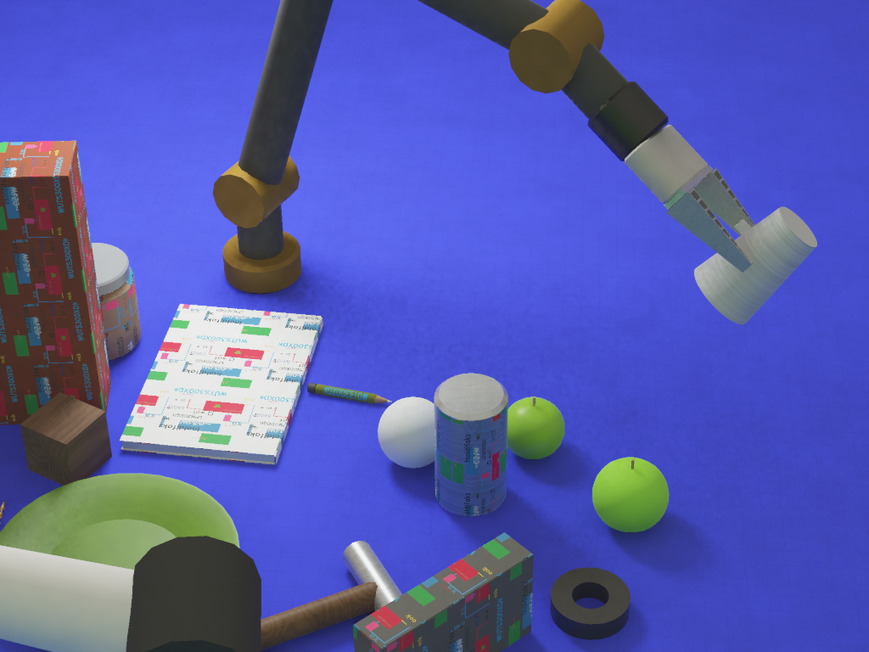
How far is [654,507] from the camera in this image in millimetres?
1664

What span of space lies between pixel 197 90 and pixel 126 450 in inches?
27.18

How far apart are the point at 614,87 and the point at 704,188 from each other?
0.437ft

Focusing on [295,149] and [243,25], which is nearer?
[295,149]

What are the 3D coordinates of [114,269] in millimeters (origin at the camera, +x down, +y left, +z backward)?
(-56, 320, -1866)

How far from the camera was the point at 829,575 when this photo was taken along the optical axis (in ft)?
5.420

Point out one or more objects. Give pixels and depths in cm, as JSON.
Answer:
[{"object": "ball", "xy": [408, 432], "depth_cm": 172.8}, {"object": "pen", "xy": [345, 394], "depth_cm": 184.7}]

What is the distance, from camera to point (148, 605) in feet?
3.331

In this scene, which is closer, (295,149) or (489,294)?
(489,294)

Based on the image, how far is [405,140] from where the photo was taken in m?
2.246

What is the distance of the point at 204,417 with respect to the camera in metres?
1.814

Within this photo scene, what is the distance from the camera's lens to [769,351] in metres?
1.910

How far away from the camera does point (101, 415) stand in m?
1.750

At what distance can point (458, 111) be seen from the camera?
2.299 metres

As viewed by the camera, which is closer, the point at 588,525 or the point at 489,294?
the point at 588,525

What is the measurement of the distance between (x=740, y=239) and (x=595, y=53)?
0.213 metres

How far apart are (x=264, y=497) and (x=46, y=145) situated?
0.379m

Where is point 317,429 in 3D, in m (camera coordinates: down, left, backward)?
(0.101, 0.113, -1.817)
